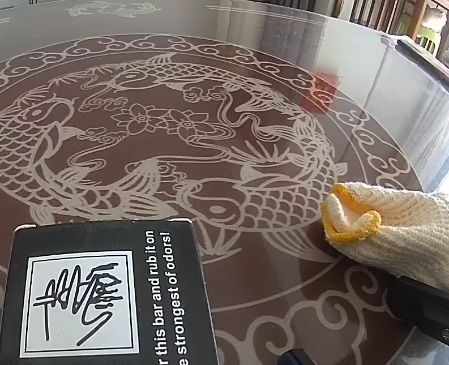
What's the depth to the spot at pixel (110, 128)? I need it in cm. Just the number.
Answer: 19.5
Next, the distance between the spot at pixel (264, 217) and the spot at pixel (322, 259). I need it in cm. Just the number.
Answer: 3.4
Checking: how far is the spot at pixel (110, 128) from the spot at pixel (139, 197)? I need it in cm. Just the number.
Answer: 5.9
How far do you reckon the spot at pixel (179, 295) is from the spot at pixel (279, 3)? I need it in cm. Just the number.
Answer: 281.0
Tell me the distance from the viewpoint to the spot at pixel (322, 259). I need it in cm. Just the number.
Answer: 15.6
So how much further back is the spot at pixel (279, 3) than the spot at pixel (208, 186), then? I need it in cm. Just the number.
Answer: 228.4
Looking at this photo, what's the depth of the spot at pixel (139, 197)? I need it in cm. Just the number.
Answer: 15.9
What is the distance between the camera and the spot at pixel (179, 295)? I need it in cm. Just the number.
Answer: 8.9
